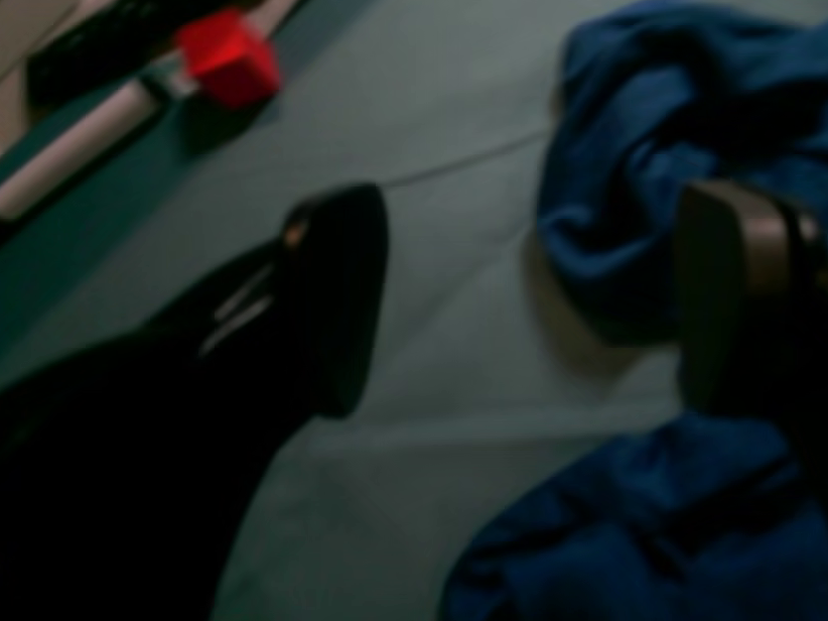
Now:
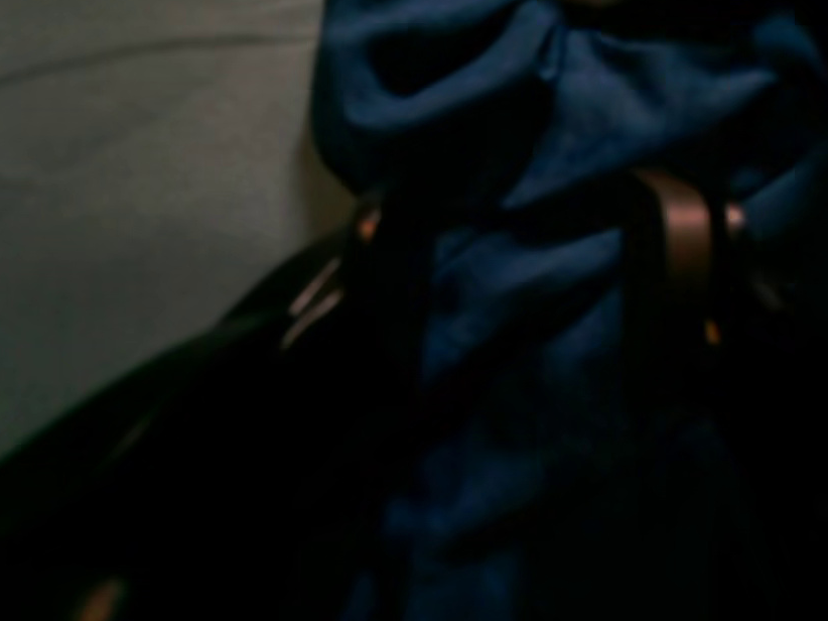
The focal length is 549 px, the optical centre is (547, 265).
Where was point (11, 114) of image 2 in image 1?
[534, 165]
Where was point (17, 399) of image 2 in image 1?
[572, 313]
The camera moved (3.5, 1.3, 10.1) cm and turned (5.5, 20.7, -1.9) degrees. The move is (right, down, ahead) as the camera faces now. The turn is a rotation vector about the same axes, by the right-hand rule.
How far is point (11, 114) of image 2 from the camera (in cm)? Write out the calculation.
In image 1: (534, 165)
Lens distortion: too large to triangulate
Depth: about 12.6 cm
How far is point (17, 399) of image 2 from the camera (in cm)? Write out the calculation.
In image 1: (572, 313)
Lens distortion: too large to triangulate
Depth: about 10.6 cm
